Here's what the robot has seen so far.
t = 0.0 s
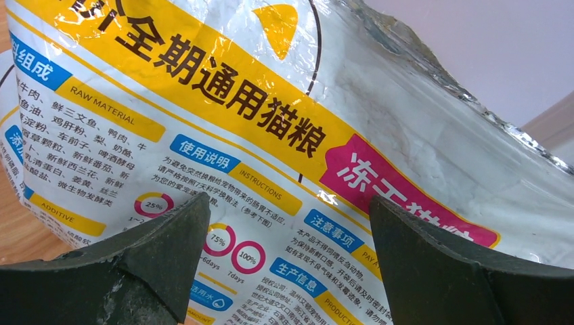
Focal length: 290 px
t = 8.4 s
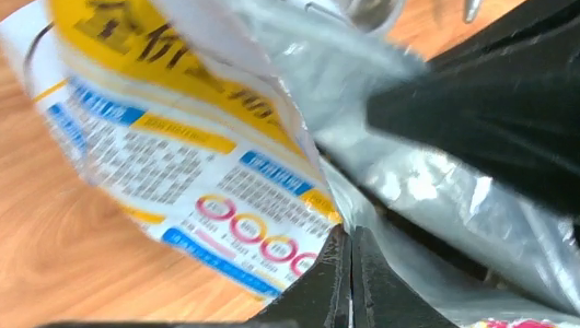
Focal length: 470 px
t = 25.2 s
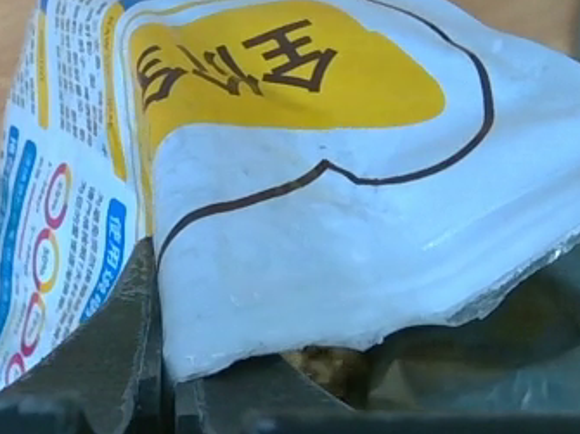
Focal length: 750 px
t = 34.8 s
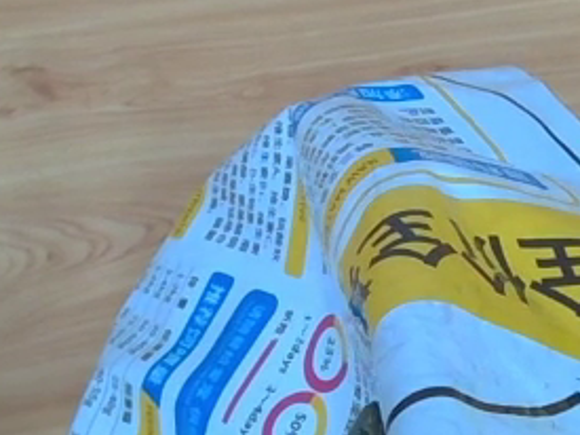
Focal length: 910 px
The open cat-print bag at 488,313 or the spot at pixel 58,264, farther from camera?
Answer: the spot at pixel 58,264
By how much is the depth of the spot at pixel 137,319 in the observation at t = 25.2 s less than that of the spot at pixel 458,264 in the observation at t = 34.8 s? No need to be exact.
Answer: 4 cm
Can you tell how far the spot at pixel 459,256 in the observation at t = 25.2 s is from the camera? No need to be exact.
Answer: 12 cm
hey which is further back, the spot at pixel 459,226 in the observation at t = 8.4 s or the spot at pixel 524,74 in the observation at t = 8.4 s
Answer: the spot at pixel 459,226 in the observation at t = 8.4 s
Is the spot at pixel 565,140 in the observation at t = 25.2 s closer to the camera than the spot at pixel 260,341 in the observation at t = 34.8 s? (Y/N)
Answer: Y
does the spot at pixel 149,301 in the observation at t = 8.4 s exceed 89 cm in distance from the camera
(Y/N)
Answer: N
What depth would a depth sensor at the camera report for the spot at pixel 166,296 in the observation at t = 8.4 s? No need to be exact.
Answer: 37 cm
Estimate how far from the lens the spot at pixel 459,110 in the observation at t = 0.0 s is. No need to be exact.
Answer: 14 cm
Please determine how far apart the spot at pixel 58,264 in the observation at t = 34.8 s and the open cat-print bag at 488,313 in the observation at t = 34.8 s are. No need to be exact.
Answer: 32 cm
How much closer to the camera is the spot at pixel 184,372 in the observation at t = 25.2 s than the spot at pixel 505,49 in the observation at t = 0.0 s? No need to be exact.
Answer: 49 cm
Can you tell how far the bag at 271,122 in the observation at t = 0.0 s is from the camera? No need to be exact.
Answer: 14 cm
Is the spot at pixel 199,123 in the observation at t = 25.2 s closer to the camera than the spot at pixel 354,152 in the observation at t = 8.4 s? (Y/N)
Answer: Y
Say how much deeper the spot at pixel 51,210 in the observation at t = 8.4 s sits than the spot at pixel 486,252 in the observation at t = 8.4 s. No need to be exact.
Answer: 18 cm
